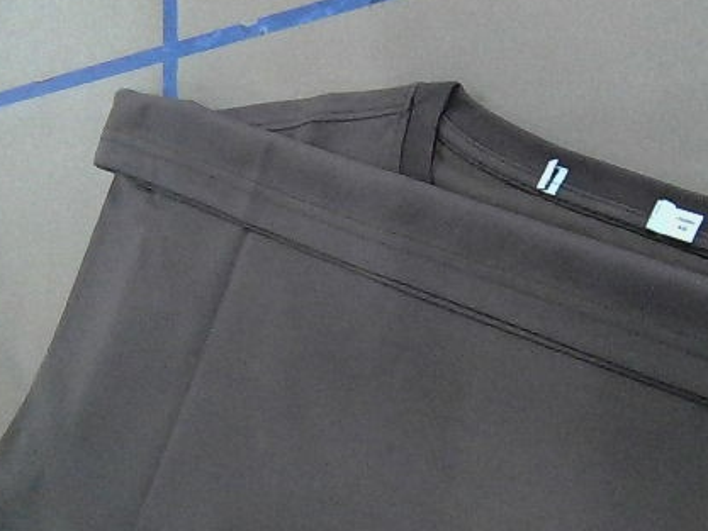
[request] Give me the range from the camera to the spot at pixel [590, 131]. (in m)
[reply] 0.338 metres
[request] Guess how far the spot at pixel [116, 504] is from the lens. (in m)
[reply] 0.406 metres
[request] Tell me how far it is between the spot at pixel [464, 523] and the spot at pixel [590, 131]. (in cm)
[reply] 17.7 centimetres
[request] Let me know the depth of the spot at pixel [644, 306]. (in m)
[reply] 0.314 metres
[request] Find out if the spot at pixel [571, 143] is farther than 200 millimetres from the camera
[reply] yes
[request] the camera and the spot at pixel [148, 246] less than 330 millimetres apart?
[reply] no
